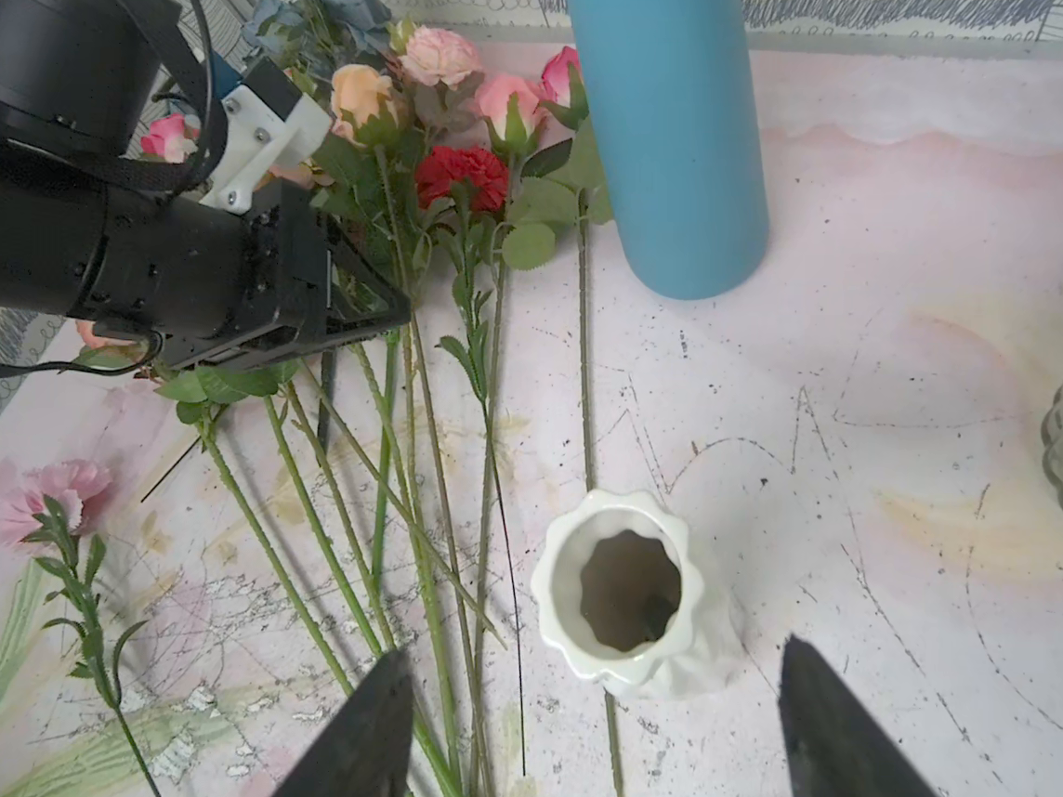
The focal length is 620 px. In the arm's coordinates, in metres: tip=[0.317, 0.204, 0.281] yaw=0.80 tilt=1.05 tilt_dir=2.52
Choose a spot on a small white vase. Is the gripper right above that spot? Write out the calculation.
Small white vase: at (655, 659)
Spot straight below the gripper: (721, 729)
Gap right in the picture: about -0.003 m
Gap up in the picture: about 0.011 m
Picture right, in the arm's axes = (cos(yaw), sin(yaw)) = (cos(0.80), sin(0.80)) = (0.697, 0.717)
Picture up, in the arm's axes = (-sin(yaw), cos(yaw)) = (-0.717, 0.697)
Move = gap right * picture right + gap up * picture up = -0.003 * (0.697, 0.717) + 0.011 * (-0.717, 0.697) = (-0.010, 0.006) m
New position = tip + move = (0.317, 0.204) + (-0.010, 0.006) = (0.307, 0.210) m
Length of the move = sqrt((-0.010)^2 + 0.006^2) = 0.012 m
Lined up (within 0.02 m)? 0.012 < 0.02, so yes
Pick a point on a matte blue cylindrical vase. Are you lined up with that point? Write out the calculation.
Matte blue cylindrical vase: at (655, 21)
Spot straight below the gripper: (721, 729)
Gap right in the picture: about 0.013 m (as if seen from straight overhead; perspective puts the point's pixel left of the landing spot)
Gap up in the picture: about 0.229 m
Picture right, in the arm's axes = (cos(yaw), sin(yaw)) = (cos(0.80), sin(0.80)) = (0.697, 0.717)
Picture up, in the arm's axes = (-sin(yaw), cos(yaw)) = (-0.717, 0.697)
Move = gap right * picture right + gap up * picture up = 0.013 * (0.697, 0.717) + 0.229 * (-0.717, 0.697) = (-0.155, 0.169) m
New position = tip + move = (0.317, 0.204) + (-0.155, 0.169) = (0.162, 0.373) m
Length of the move = sqrt((-0.155)^2 + 0.169^2) = 0.229 m
Lined up (within 0.02 m)? 0.229 >= 0.02, so no
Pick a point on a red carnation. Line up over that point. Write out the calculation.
Red carnation: at (451, 164)
Spot straight below the gripper: (721, 729)
Gap right in the picture: about -0.153 m
Gap up in the picture: about 0.324 m
Picture right, in the arm's axes = (cos(yaw), sin(yaw)) = (cos(0.80), sin(0.80)) = (0.697, 0.717)
Picture up, in the arm's axes = (-sin(yaw), cos(yaw)) = (-0.717, 0.697)
Move = gap right * picture right + gap up * picture up = -0.153 * (0.697, 0.717) + 0.324 * (-0.717, 0.697) = (-0.339, 0.116) m
New position = tip + move = (0.317, 0.204) + (-0.339, 0.116) = (-0.022, 0.320) m
Length of the move = sqrt((-0.339)^2 + 0.116^2) = 0.358 m
Lined up before moving (within 0.02 m)? 0.358 >= 0.02, so no
